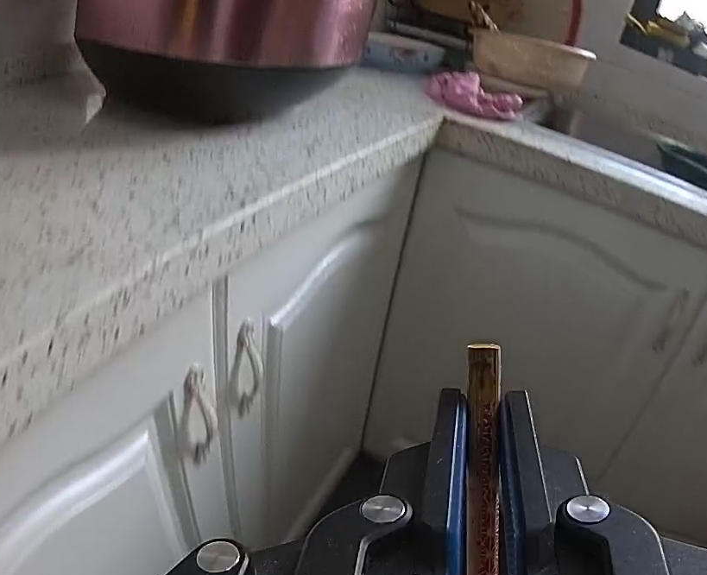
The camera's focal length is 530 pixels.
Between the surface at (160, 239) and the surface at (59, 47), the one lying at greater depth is the surface at (59, 47).
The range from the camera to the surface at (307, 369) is 64 centimetres.
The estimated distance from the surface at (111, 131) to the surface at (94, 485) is 31 centimetres.
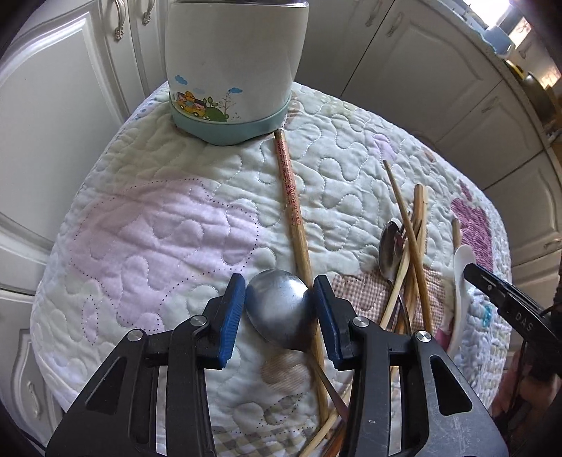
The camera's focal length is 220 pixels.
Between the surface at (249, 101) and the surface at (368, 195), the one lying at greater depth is the surface at (368, 195).
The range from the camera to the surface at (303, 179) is 16 centimetres.
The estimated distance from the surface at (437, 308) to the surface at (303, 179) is 17 centimetres.
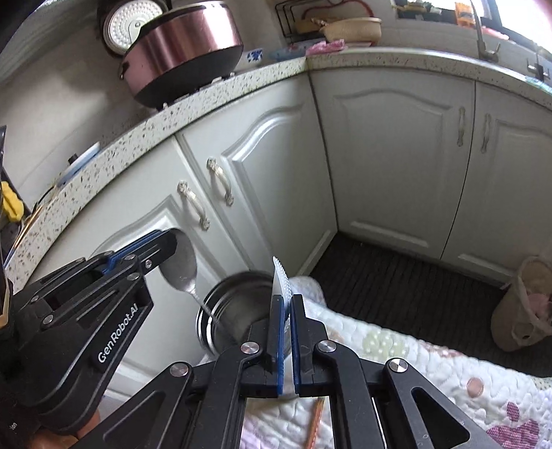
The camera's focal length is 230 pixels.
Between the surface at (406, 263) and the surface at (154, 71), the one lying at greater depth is the surface at (406, 263).
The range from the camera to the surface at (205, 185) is 40 centimetres.
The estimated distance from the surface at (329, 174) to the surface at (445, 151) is 42 centimetres.
